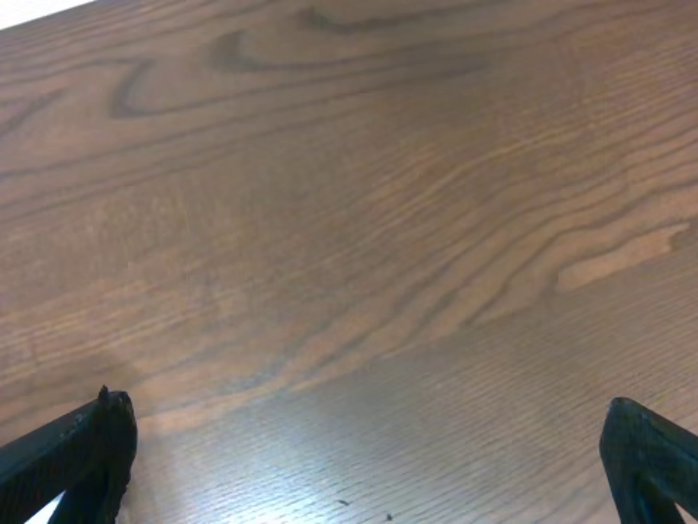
How far off is the spot at pixel 48,319 from the spot at pixel 674,224 (cm)? No need to be exact. Leave out the unit.
50
i need the depth for the spot at pixel 521,370
Report lengths in cm. No need to be exact. Leave out the unit.
36
Looking at this photo, what's the depth of the spot at pixel 674,224 (cm)? No need to be exact. Leave out the unit.
37
What distance is the spot at pixel 341,67 from the camera at (cm)? No need to be exact. Leave out the unit.
38
Range to the spot at pixel 173,64 (cm)? No need to be exact. Leave out the unit.
38
What's the range from the camera to the spot at pixel 185,389 (cm)? No need to be exact. Leave out the unit.
36
What's the z-distance of the spot at pixel 48,319 from the camera (cm)? No need to be exact. Leave out the unit.
37
I want to know how far the spot at pixel 341,67 is from the spot at pixel 474,290. Report lengths in cm. No need to be exact. Leave out the unit.
21
